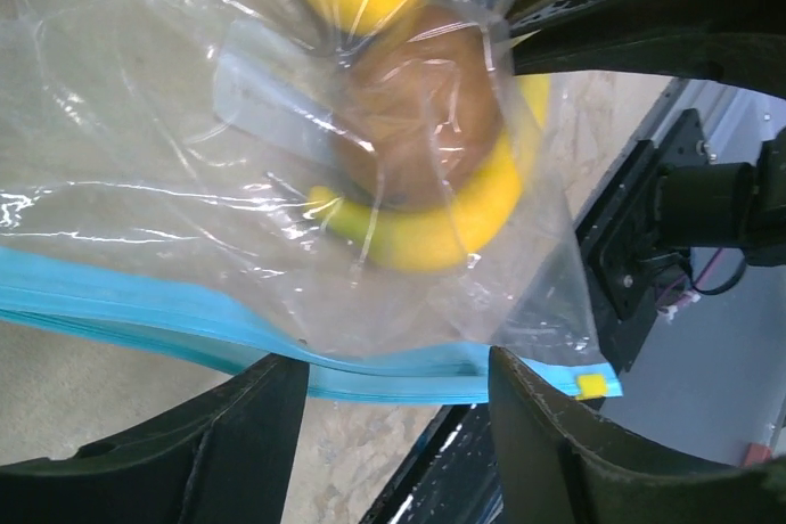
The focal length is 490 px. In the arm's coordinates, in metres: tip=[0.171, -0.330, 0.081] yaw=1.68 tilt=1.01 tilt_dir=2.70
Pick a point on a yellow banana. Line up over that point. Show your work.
Yellow banana: at (423, 242)
Going straight down, the gripper lands at: (293, 327)
Error right in the image ≈ 0.053 m
Error up in the image ≈ 0.035 m
Image right, in the arm's axes = (cos(yaw), sin(yaw)) = (cos(1.68), sin(1.68)) = (-0.109, 0.994)
Image up, in the arm's axes = (-sin(yaw), cos(yaw)) = (-0.994, -0.109)
Move = error right · image right + error up · image up = 0.053 · (-0.109, 0.994) + 0.035 · (-0.994, -0.109) = (-0.041, 0.049) m
New position = tip + move = (0.171, -0.330) + (-0.041, 0.049) = (0.130, -0.281) m
Length of the move = √((-0.041)² + 0.049²) = 0.064 m
Lined up before the move (within 0.02 m)? 0.064 ≥ 0.02, so no
